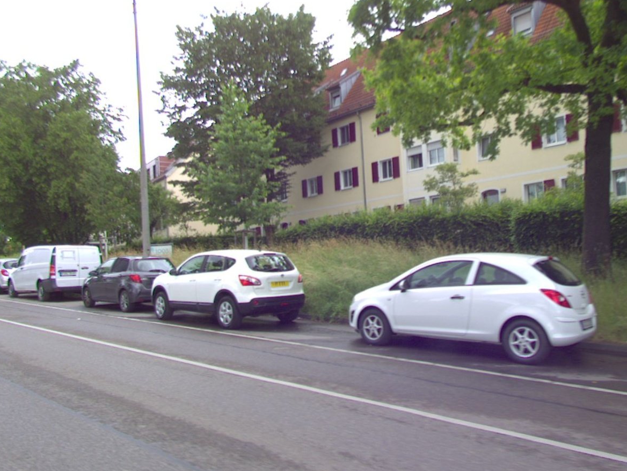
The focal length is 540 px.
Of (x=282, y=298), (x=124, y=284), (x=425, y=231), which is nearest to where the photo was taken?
(x=282, y=298)

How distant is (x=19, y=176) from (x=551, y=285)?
105ft

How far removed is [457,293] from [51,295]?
52.7ft

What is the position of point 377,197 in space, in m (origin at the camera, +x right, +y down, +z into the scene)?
(4.11, -2.31, 33.62)

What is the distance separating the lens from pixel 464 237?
68.5ft

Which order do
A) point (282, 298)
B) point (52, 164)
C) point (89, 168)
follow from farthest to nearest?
point (52, 164), point (89, 168), point (282, 298)

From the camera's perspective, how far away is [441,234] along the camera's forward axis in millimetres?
21533

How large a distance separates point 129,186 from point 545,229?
25.1 m

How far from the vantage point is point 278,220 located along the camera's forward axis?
803 inches

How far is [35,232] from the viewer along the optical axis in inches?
1335

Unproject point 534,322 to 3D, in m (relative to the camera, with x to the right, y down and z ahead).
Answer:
(2.90, 1.10, 6.84)

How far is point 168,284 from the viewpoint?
12.5 metres

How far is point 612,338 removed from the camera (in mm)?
8018

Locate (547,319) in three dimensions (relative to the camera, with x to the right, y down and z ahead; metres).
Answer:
(3.01, 1.05, 6.70)

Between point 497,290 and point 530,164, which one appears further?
point 530,164

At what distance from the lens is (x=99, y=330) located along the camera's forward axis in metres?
11.6

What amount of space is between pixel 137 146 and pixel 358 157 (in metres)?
17.5

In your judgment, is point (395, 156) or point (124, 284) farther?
point (395, 156)

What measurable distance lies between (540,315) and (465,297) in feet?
3.57

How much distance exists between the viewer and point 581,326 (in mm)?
6779

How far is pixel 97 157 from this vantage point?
117 feet

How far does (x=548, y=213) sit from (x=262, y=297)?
39.9 feet

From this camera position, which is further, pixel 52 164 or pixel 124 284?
pixel 52 164
